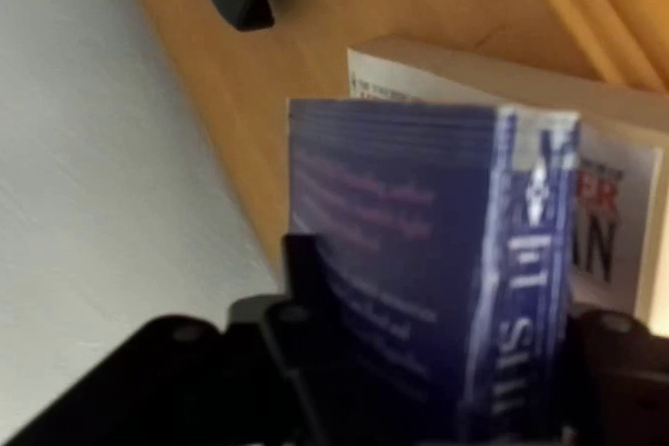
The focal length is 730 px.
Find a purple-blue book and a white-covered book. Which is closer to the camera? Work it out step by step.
Purple-blue book: pixel (427, 183), depth ≈ 11.6 cm
White-covered book: pixel (657, 140), depth ≈ 14.4 cm
Depths: 11.6 < 14.4
Answer: purple-blue book
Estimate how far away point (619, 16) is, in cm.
16.8
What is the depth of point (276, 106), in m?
0.305
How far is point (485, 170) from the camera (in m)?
0.107
